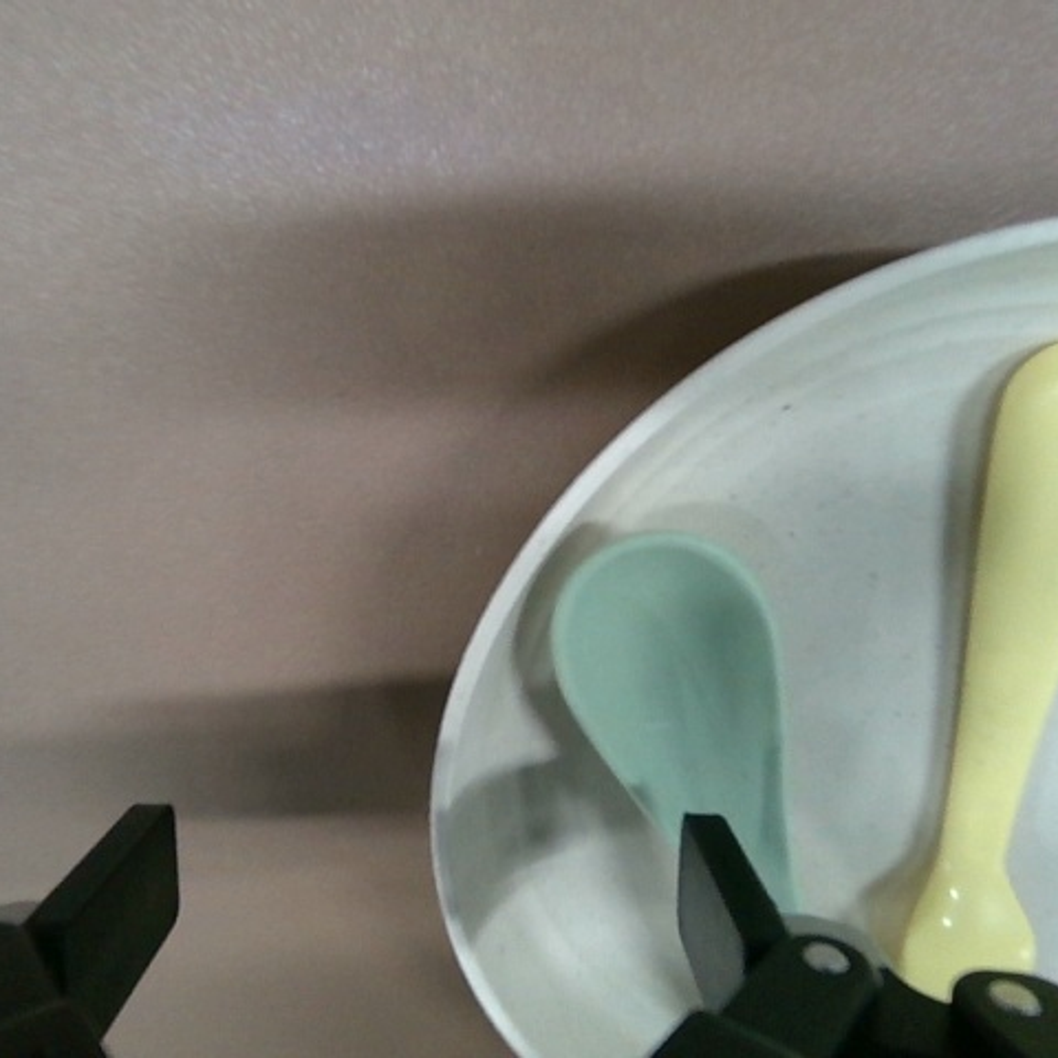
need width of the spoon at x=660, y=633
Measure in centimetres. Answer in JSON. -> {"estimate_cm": 3.6}
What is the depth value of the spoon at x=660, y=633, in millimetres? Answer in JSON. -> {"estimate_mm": 150}
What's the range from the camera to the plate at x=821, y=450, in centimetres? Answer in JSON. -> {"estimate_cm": 14.2}
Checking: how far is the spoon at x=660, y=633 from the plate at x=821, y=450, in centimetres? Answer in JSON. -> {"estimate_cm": 4.1}
